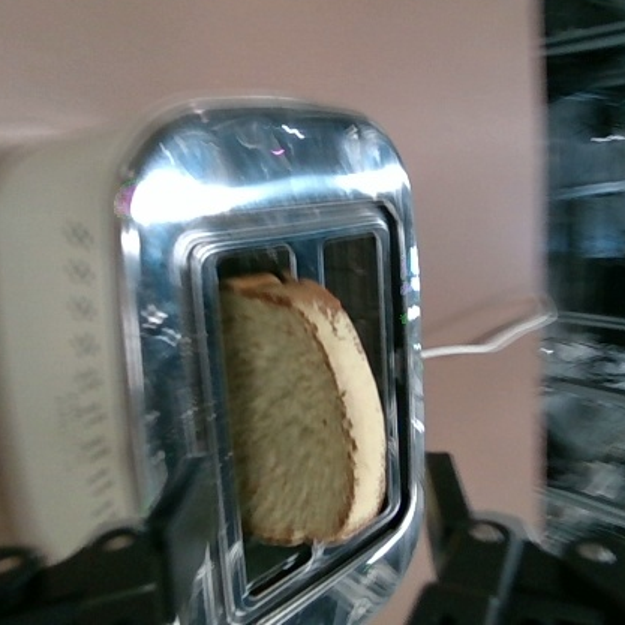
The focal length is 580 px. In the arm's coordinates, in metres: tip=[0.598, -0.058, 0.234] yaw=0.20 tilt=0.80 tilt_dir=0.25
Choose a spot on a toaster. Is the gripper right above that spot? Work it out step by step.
Toaster: pixel (39, 355)
Where the gripper would land: (202, 426)
Offset right in the picture ≈ -0.023 m
Offset up in the picture ≈ 0.015 m
Picture right, in the arm's axes = (cos(yaw), sin(yaw)) = (cos(0.20), sin(0.20)) = (0.980, 0.199)
Picture up, in the arm's axes = (-sin(yaw), cos(yaw)) = (-0.199, 0.980)
Move = offset right × picture right + offset up × picture up = -0.023 × (0.980, 0.199) + 0.015 × (-0.199, 0.980) = (-0.026, 0.010) m
Target = tip + move = (0.598, -0.058) + (-0.026, 0.010) = (0.572, -0.048) m
Length of the move = √((-0.026)² + 0.010²) = 0.028 m
Lined up (within 0.02 m)? 0.028 ≥ 0.02, so no
